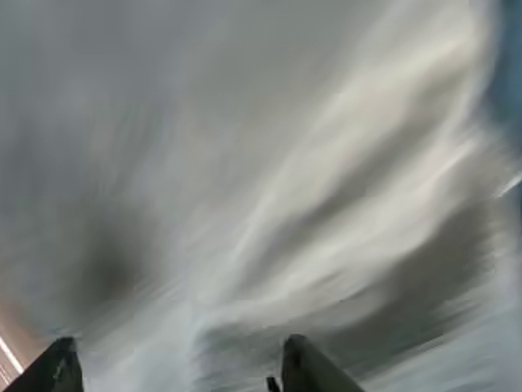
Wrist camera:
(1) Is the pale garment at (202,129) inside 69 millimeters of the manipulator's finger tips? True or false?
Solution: False.
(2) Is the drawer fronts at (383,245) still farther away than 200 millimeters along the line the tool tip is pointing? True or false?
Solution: Drawer fronts not found.
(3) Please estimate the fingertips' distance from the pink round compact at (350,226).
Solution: Not in the image.
